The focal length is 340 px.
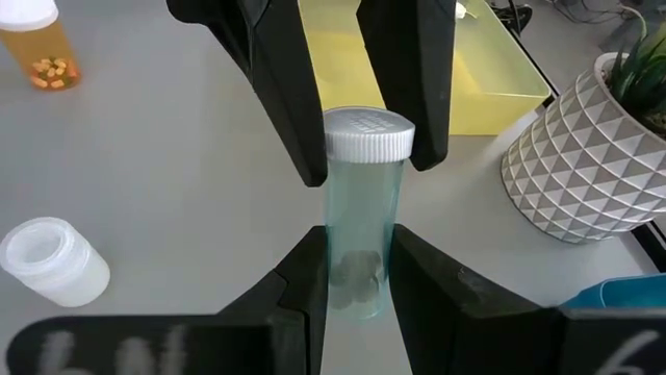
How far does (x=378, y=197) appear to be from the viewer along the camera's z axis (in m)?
0.087

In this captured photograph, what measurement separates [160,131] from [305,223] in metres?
0.148

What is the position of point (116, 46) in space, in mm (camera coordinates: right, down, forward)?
(-213, -137, 332)

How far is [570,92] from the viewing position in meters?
0.285

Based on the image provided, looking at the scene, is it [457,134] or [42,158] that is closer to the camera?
[42,158]

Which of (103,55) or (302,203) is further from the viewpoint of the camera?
(103,55)

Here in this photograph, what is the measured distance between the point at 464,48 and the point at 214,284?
1.387 feet

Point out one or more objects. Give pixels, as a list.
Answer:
- clear medicine bottle (361, 223)

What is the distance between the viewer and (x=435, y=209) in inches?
12.22

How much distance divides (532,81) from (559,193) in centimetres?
13.7

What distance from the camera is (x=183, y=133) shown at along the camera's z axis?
0.293 m

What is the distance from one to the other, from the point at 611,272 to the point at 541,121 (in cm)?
15.7

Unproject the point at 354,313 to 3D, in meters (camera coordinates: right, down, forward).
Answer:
(0.007, 0.038, 0.100)

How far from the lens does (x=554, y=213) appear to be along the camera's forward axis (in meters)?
0.303

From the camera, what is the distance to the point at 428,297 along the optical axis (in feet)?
0.244

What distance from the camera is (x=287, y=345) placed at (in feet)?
0.140

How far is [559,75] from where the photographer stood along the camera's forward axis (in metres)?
2.178

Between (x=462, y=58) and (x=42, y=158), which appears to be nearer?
(x=42, y=158)
